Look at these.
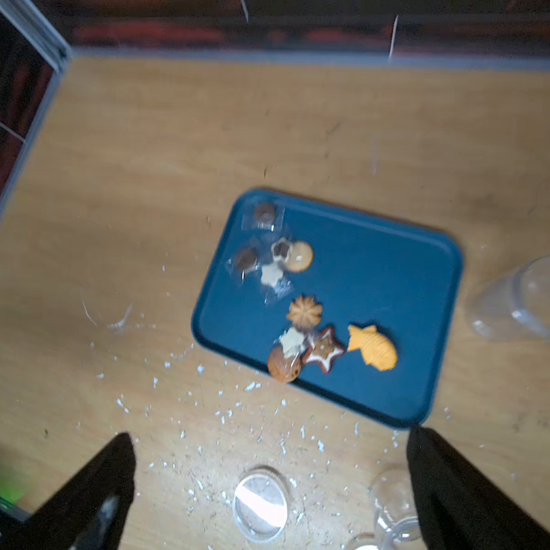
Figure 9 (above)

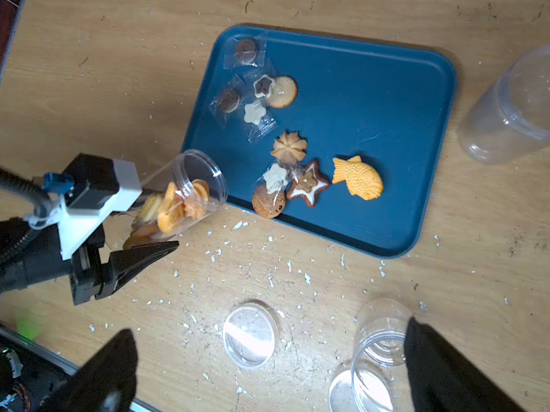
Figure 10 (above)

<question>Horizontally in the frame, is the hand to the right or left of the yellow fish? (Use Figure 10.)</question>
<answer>left</answer>
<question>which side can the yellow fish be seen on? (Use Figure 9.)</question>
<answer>right</answer>
